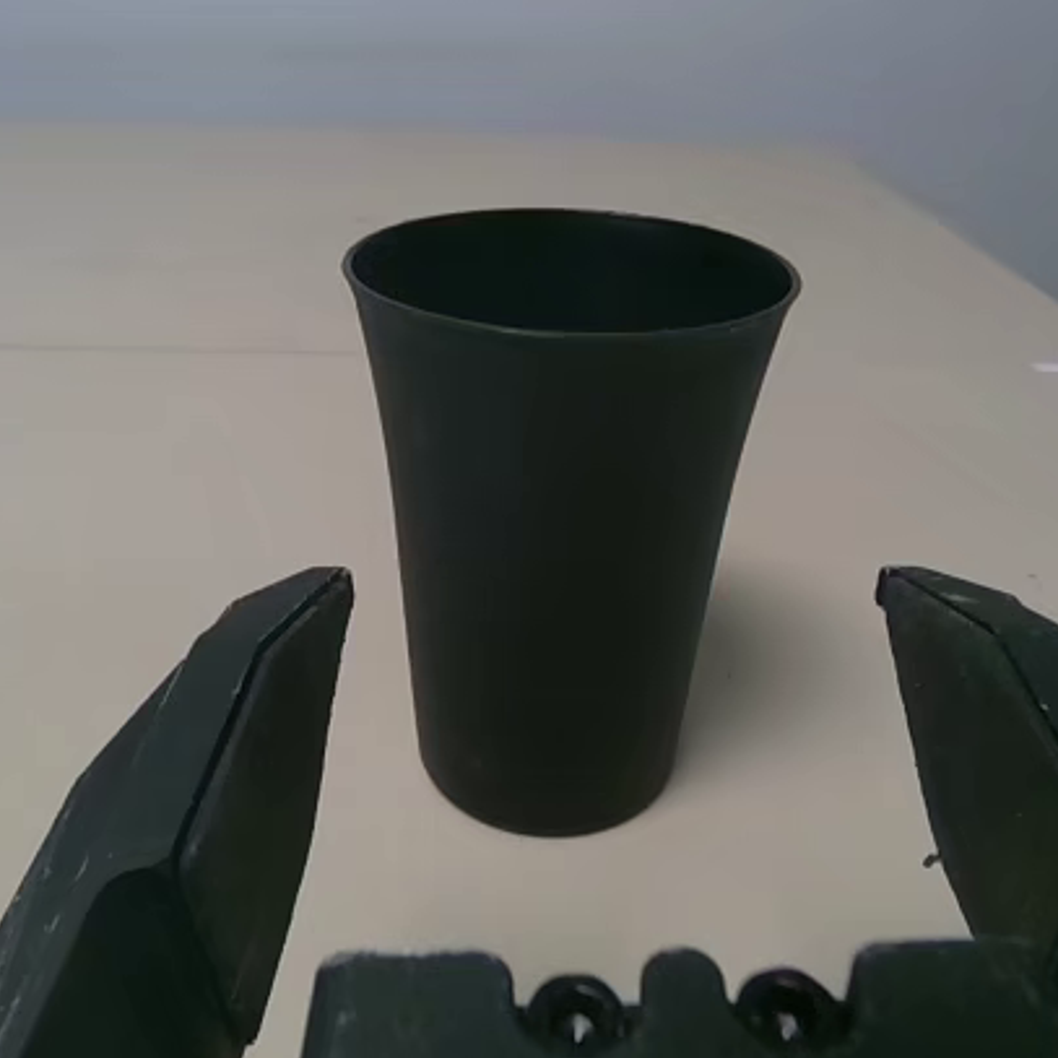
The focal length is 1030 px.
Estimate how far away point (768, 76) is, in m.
1.058
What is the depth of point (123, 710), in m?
0.255
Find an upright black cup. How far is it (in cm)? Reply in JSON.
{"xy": [570, 518], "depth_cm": 18.2}
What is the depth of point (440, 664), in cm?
21.6
